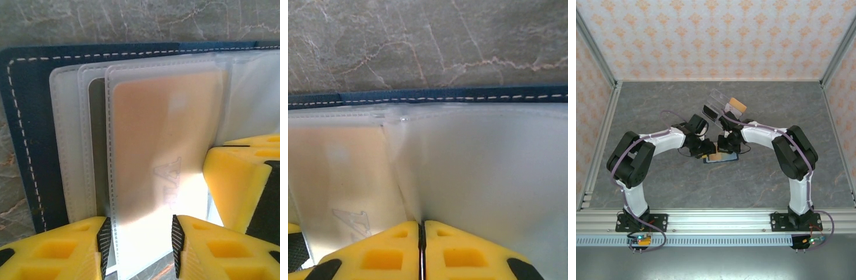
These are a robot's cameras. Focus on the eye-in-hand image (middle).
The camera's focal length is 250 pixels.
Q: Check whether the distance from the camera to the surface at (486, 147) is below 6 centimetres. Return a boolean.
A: False
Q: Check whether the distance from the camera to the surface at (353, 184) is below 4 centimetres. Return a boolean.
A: False
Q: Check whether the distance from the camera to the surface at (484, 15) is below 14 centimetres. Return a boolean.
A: True
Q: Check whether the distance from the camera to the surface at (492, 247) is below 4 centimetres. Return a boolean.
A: False
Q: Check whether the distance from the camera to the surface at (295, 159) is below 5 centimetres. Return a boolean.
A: False
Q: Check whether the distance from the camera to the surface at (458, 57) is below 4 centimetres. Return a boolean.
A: False
